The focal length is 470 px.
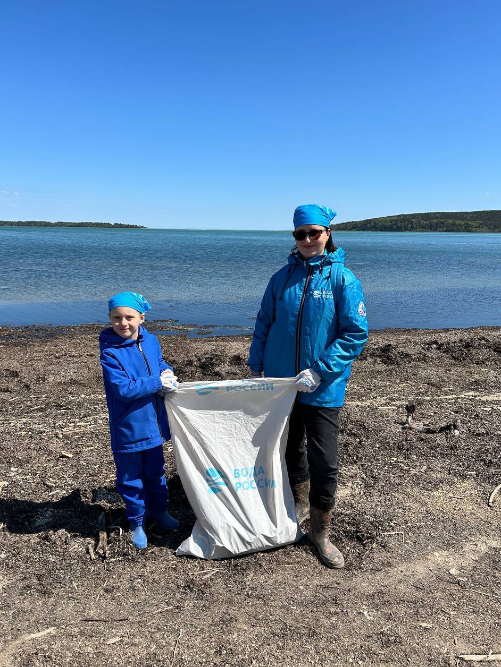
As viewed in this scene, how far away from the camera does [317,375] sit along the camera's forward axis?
128 inches

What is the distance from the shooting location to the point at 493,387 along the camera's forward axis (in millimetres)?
7666

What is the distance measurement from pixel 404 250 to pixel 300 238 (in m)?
78.5

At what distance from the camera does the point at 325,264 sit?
334 cm

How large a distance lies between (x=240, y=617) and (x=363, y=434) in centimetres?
315

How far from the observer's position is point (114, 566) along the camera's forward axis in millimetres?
3362

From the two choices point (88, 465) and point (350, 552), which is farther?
point (88, 465)

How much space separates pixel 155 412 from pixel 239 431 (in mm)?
645

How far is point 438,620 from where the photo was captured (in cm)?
286

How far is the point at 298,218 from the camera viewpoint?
332cm

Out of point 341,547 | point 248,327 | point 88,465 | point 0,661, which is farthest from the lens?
point 248,327

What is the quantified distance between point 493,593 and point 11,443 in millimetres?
4849

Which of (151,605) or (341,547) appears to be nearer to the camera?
(151,605)

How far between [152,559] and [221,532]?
55 centimetres

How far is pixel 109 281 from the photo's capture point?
27437mm

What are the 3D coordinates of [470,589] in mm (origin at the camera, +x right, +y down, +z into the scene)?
(1457, 1700, 3133)

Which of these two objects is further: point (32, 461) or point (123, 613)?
point (32, 461)

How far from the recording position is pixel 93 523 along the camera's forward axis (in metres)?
3.92

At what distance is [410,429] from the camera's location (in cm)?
581

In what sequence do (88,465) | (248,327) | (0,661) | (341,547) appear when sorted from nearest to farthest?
1. (0,661)
2. (341,547)
3. (88,465)
4. (248,327)

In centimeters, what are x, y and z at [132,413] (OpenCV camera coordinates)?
(-86, 58, 342)

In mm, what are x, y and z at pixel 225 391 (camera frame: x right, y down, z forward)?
(-183, 432, 3504)

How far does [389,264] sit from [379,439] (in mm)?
43924
